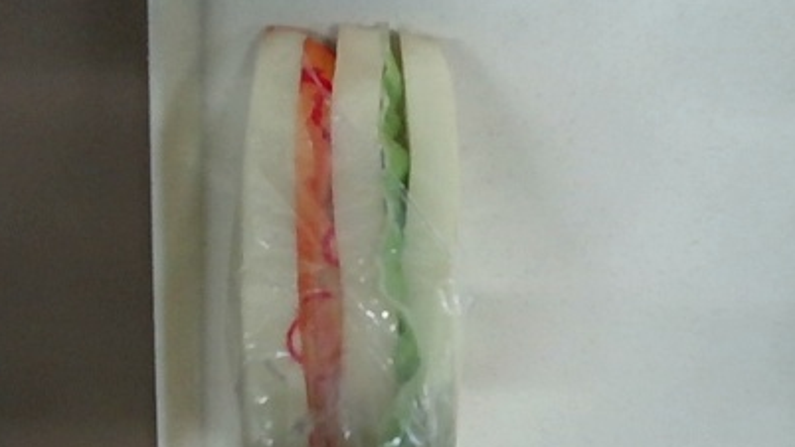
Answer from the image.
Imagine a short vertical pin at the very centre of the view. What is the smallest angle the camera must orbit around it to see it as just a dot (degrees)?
21
